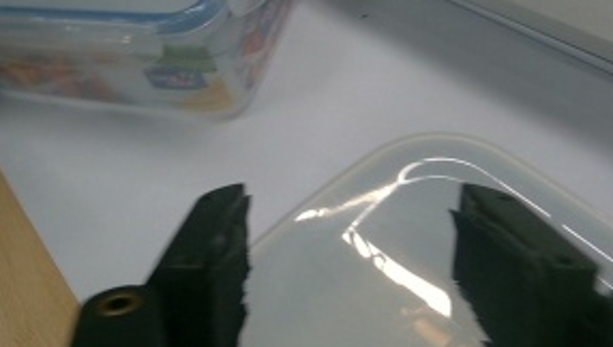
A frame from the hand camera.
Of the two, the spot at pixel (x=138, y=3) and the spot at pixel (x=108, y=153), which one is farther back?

The spot at pixel (x=108, y=153).

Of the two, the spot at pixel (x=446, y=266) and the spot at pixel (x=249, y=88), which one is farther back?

The spot at pixel (x=249, y=88).

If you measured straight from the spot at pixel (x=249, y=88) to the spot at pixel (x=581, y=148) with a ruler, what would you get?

~15.5 centimetres.

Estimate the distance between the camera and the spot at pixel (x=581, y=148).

~19.5 centimetres.

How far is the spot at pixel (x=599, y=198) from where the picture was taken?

~18.2 centimetres.

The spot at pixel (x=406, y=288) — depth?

~17.9 centimetres.

